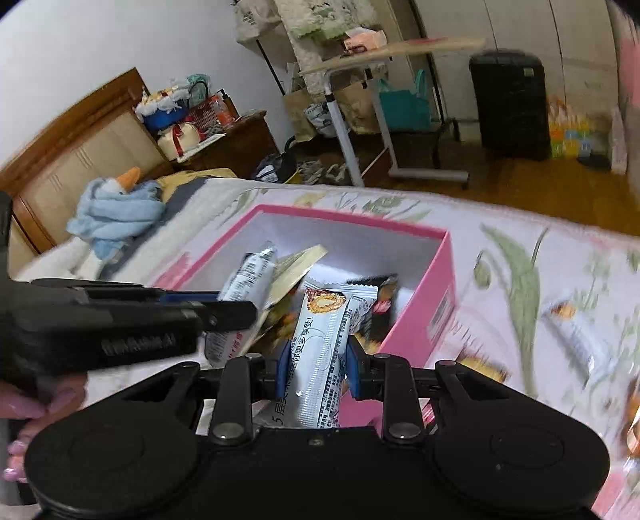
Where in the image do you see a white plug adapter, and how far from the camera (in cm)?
not visible

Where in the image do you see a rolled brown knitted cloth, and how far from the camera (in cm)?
no rolled brown knitted cloth visible

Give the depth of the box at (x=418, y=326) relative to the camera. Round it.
about 23 centimeters

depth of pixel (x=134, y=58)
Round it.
about 103 centimeters

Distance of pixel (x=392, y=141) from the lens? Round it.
about 137 centimeters

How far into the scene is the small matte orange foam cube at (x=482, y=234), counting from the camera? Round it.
no small matte orange foam cube in this image

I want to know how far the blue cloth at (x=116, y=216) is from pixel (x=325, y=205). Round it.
about 73 centimeters

